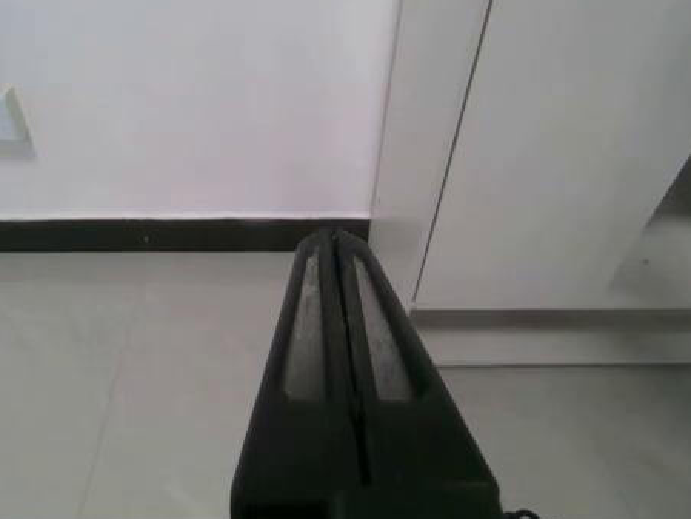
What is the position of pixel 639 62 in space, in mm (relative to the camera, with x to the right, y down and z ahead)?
(230, -156, 426)

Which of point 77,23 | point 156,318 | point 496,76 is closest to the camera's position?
point 496,76

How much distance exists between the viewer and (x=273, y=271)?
77.7cm

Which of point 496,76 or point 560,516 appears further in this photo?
point 560,516

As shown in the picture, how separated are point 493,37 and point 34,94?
1.792ft

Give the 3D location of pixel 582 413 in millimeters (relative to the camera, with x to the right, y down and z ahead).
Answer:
(299, 196, 673)

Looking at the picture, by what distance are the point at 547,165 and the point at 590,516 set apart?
0.389m

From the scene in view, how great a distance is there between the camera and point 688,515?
0.595 metres

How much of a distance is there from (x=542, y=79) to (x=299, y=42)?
0.309 meters

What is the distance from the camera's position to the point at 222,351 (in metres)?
0.667

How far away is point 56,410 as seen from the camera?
1.902 ft

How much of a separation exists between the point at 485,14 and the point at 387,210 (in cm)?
32.4

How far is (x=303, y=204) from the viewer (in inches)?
29.93

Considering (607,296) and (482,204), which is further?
(607,296)

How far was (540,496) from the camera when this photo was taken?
587 millimetres

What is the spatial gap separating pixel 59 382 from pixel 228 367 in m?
0.215

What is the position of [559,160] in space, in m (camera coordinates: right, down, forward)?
(0.191, -0.089, 0.480)

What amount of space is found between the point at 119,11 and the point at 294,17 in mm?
203

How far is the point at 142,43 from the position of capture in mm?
586

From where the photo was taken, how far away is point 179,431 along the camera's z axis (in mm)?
582

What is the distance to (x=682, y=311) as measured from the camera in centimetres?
65.6

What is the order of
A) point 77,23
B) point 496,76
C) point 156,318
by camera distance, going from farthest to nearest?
point 156,318
point 77,23
point 496,76
